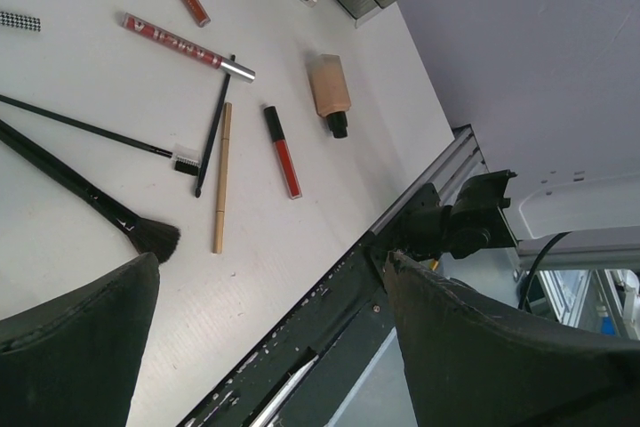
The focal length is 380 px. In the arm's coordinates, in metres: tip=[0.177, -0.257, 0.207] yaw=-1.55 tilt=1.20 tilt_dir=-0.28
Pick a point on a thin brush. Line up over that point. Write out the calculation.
Thin brush: pixel (182, 164)
Spot straight below the gripper: (122, 281)
Error right in the image: about 0.044 m
Error up in the image: about 0.106 m
Image right, in the arm's axes = (cos(yaw), sin(yaw)) = (cos(-1.55), sin(-1.55)) = (0.021, -1.000)
Image up, in the arm's axes = (-sin(yaw), cos(yaw)) = (1.000, 0.021)
Move = error right * image right + error up * image up = 0.044 * (0.021, -1.000) + 0.106 * (1.000, 0.021) = (0.107, -0.042) m
Goal = tip + move = (0.177, -0.257) + (0.107, -0.042) = (0.284, -0.299) m
Length of the move = sqrt(0.107^2 + (-0.042)^2) = 0.115 m
Lined up to begin with (within 0.02 m)? 0.115 >= 0.02, so no
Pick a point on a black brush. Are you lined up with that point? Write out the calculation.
Black brush: pixel (154, 236)
Spot straight below the gripper: (122, 281)
Error right in the image: about 0.019 m
Error up in the image: about 0.037 m
Image right, in the arm's axes = (cos(yaw), sin(yaw)) = (cos(-1.55), sin(-1.55)) = (0.021, -1.000)
Image up, in the arm's axes = (-sin(yaw), cos(yaw)) = (1.000, 0.021)
Move = error right * image right + error up * image up = 0.019 * (0.021, -1.000) + 0.037 * (1.000, 0.021) = (0.037, -0.018) m
Goal = tip + move = (0.177, -0.257) + (0.037, -0.018) = (0.214, -0.275) m
Length of the move = sqrt(0.037^2 + (-0.018)^2) = 0.041 m
Lined up (within 0.02 m)? 0.041 >= 0.02, so no
